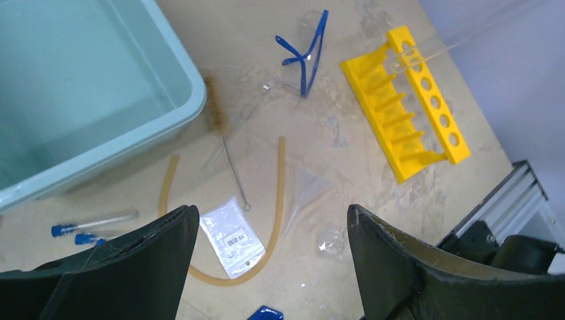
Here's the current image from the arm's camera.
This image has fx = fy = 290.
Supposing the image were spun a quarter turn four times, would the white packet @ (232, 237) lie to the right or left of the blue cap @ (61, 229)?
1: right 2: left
1
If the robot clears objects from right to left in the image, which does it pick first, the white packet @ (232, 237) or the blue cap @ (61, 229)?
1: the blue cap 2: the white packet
2
